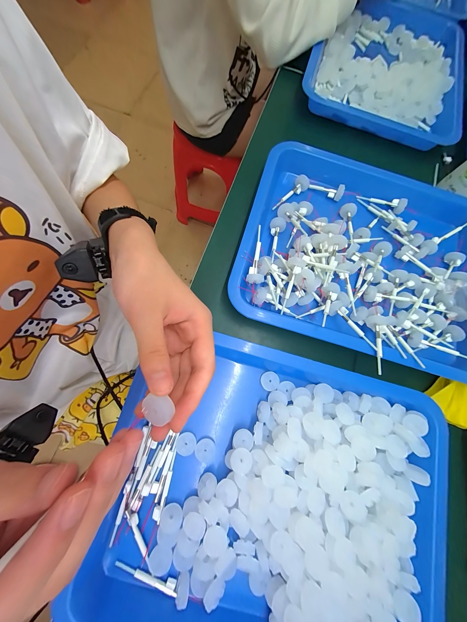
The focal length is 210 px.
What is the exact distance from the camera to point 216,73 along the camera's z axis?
0.51 m

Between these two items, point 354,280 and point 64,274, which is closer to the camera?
point 64,274

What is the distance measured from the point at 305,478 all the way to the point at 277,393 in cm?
7.8

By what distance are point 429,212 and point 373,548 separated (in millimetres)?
420

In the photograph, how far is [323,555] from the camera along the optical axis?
186 millimetres

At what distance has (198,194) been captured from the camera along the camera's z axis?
49.68 inches

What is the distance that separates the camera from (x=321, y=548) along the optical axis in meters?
0.19

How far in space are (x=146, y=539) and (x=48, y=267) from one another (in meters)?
0.30

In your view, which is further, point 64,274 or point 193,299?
point 64,274

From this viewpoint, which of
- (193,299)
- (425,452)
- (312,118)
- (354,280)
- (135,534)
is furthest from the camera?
(312,118)

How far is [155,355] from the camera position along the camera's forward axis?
132mm

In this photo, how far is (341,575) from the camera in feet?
0.60

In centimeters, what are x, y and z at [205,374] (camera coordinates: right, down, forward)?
(-2.0, 4.4, 14.5)

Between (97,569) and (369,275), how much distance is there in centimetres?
41.7

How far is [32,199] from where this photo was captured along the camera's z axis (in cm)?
19.6

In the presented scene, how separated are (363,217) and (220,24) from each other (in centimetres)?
51.3

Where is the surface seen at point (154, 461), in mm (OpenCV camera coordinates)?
(-79, 152, 211)

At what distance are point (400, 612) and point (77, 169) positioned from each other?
1.791 feet

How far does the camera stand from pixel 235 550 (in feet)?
0.63

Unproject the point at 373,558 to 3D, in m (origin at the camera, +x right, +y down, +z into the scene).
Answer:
(0.126, 0.224, 0.188)

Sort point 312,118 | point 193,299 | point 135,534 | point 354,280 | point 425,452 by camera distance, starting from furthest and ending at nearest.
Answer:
point 312,118 > point 354,280 > point 425,452 > point 135,534 > point 193,299

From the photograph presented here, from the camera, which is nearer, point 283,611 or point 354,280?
point 283,611

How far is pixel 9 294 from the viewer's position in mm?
215
